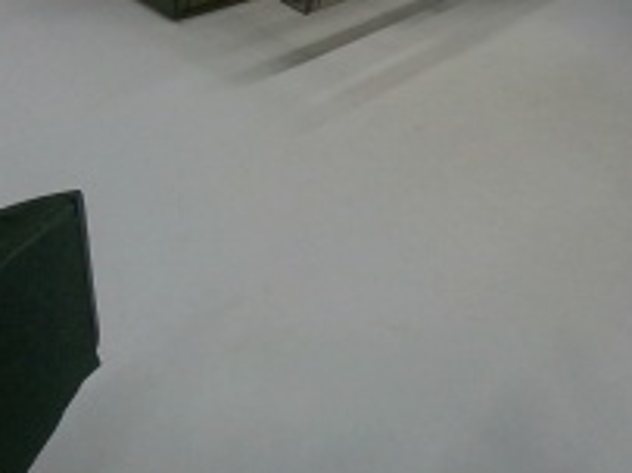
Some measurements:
- Checking: how far is the spot at (197, 194) from my camera right now?
(A) 8.9 centimetres
(B) 5.6 centimetres
(C) 14.0 centimetres
(D) 22.2 centimetres
- (D) 22.2 centimetres
- how far away is the spot at (263, 26) from the camera in this shot
(A) 45.2 centimetres
(B) 31.8 centimetres
- (B) 31.8 centimetres
- From where this photo was taken, how far away is the spot at (496, 318)?
(A) 19.4 centimetres
(B) 8.8 centimetres
- (A) 19.4 centimetres
